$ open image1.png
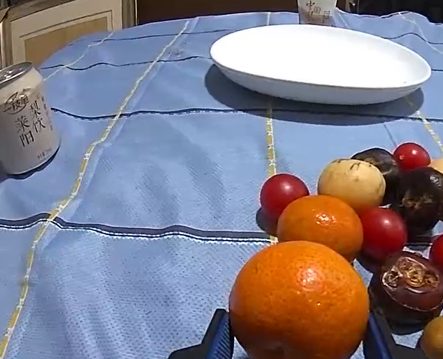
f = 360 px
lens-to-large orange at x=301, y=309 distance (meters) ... 0.092
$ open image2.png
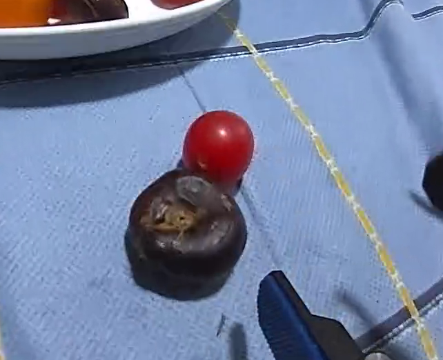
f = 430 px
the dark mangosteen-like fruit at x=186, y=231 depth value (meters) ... 0.136
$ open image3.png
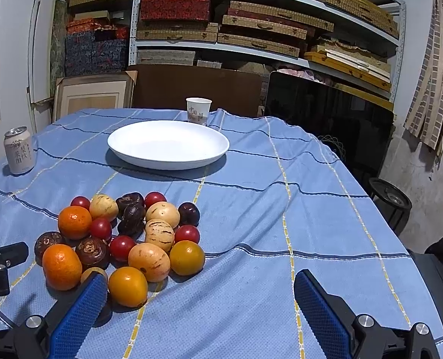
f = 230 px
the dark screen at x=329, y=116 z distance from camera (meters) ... 1.383
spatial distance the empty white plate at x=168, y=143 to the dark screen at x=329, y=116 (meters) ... 1.244
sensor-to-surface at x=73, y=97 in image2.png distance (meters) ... 0.185
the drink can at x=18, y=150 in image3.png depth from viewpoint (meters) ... 0.325
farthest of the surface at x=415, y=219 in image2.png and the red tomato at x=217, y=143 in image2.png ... surface at x=415, y=219 in image2.png
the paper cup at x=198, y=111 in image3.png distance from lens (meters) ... 0.635
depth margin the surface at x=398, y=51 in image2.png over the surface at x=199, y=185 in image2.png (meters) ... 0.119
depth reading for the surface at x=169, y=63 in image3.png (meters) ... 1.404
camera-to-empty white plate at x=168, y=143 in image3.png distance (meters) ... 0.524
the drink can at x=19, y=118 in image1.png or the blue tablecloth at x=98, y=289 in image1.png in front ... blue tablecloth
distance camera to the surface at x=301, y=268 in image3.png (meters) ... 0.259
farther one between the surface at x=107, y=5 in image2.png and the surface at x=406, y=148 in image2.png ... surface at x=406, y=148 in image2.png
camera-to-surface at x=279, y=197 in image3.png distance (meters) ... 0.374
